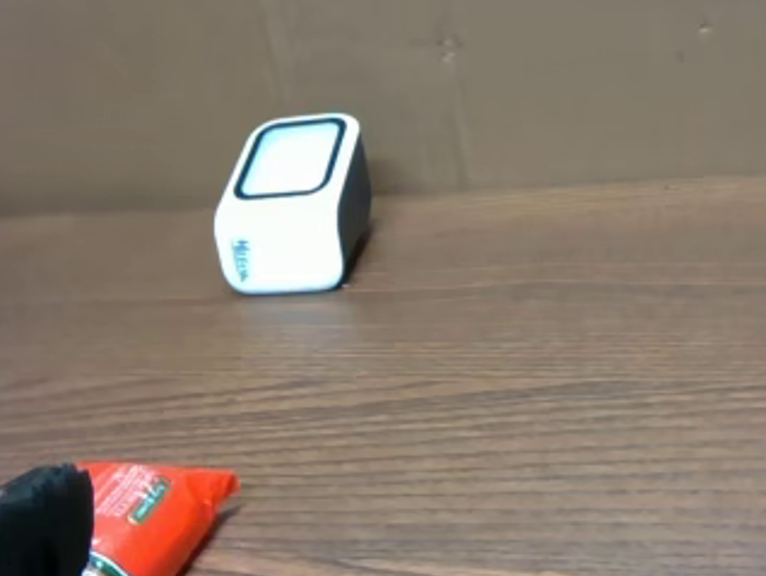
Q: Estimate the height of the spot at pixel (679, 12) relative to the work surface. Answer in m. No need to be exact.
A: roughly 0.13 meters
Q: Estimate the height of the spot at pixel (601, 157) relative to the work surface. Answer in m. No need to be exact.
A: roughly 0.02 meters
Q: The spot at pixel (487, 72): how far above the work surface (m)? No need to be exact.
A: roughly 0.10 meters
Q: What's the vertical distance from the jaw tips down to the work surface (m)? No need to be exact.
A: roughly 0.18 meters
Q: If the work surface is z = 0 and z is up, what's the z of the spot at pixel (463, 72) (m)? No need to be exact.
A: roughly 0.10 meters
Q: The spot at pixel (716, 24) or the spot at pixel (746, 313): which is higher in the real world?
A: the spot at pixel (716, 24)
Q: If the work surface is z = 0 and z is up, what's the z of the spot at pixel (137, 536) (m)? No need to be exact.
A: roughly 0.03 meters
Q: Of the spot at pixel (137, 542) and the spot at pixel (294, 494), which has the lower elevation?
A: the spot at pixel (294, 494)
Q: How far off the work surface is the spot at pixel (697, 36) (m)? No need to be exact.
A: roughly 0.11 meters
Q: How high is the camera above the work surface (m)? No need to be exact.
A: roughly 0.26 meters
